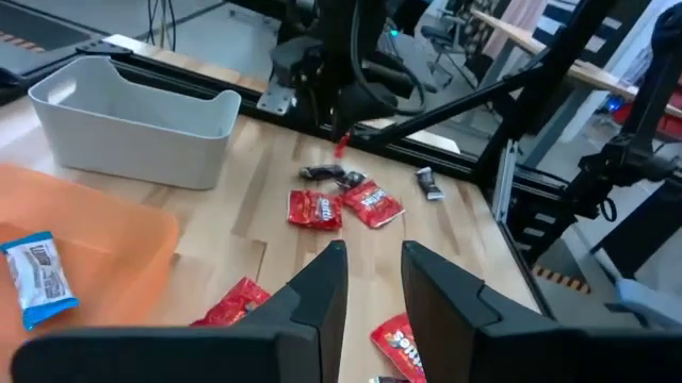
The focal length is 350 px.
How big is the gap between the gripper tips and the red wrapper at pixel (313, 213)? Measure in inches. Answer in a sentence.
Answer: The gap is 13.1 inches.
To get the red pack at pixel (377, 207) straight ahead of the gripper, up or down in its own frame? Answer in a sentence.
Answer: Move down.
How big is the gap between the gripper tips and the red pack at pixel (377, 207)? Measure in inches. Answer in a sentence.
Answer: The gap is 15.5 inches.
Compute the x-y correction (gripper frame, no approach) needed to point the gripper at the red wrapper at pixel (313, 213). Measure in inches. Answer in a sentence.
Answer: You'd move 2.0 inches left and 4.6 inches down.
